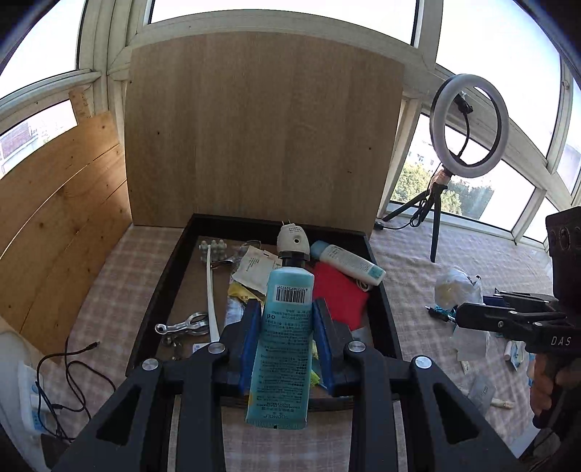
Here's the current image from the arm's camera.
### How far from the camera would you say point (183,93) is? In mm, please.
308

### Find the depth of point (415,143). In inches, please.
19.2

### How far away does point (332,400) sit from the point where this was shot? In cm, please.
20.3

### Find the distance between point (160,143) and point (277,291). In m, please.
0.410

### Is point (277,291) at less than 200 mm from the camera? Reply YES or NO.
YES.

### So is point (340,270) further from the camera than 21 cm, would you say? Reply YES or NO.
YES.

